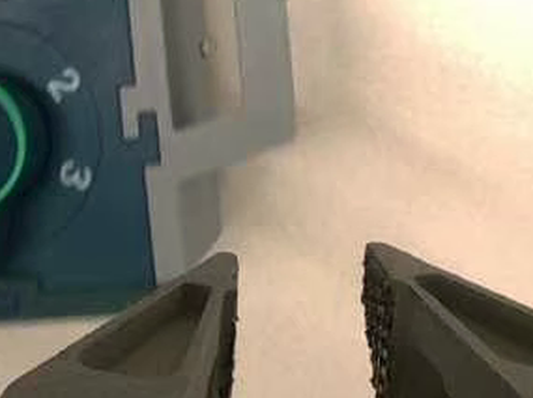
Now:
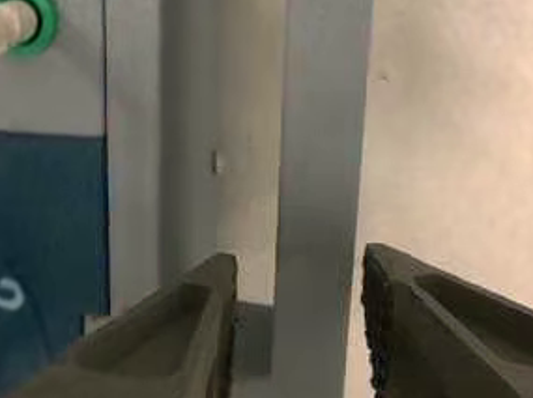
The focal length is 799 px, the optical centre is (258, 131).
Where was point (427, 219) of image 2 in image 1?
[364, 86]
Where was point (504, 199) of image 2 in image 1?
[416, 62]
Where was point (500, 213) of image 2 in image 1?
[415, 73]
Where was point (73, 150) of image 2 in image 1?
out of view
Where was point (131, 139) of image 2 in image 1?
out of view
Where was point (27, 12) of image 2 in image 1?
out of view
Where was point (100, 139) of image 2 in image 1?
out of view
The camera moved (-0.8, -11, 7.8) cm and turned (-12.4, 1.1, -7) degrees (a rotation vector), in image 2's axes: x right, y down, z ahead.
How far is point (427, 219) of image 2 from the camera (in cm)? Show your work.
Match in image 1: (364, 86)
Lens distortion: small
Without the rotation = (364, 86) rotated by (12.4, -1.1, 7) degrees = (367, -79)
Disparity in y = -79 - 219 = -298 px
Pixels from centre = -79 - 131 = -210 px
Depth = (focal length * move down - pixels from centre * move ahead) / disparity = (799 * (-11) - (-210) * 7.8) / (-298) = (-8789 - (-1638)) / (-298) = -7151 / (-298) = 24.0 cm
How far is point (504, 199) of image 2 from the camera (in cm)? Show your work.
Match in image 1: (416, 62)
Lens distortion: small
Without the rotation = (416, 62) rotated by (12.4, -1.1, 7) degrees = (425, -97)
Disparity in y = -97 - 199 = -296 px
Pixels from centre = -97 - 131 = -228 px
Depth = (focal length * move down - pixels from centre * move ahead) / disparity = (799 * (-11) - (-228) * 7.8) / (-296) = (-8789 - (-1778.4)) / (-296) = -7010.6 / (-296) = 23.7 cm
